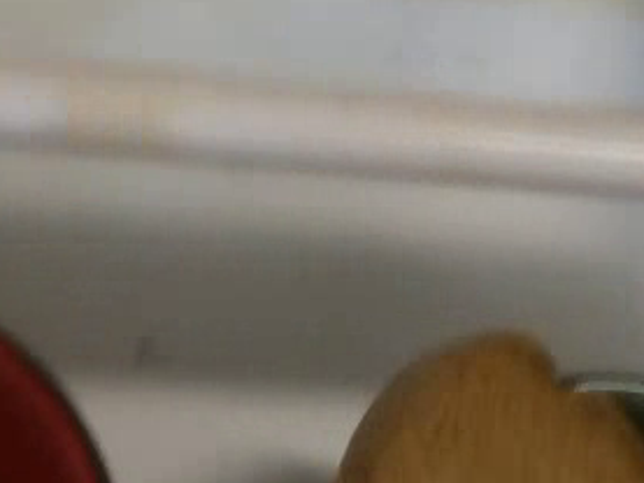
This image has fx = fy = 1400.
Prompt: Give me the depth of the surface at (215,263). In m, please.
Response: 0.46 m

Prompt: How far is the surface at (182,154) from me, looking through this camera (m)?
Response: 0.33 m

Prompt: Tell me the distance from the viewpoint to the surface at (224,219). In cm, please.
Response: 47 cm

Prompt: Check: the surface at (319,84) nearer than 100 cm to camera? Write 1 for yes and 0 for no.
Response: 1

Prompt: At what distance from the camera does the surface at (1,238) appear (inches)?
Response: 18 in

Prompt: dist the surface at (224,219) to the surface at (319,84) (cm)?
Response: 6 cm

